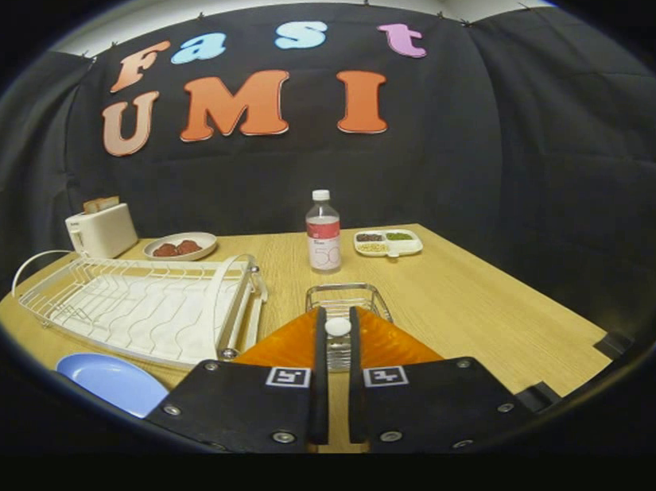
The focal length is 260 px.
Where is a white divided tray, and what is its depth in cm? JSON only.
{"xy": [387, 241], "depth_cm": 59.6}
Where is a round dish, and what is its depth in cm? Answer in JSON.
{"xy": [180, 245], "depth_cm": 58.3}
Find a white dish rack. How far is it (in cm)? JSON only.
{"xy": [140, 301], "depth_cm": 33.5}
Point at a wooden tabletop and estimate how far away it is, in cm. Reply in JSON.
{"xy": [490, 306], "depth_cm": 33.5}
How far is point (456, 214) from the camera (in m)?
0.826
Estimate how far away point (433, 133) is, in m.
0.757
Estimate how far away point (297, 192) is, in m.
0.768
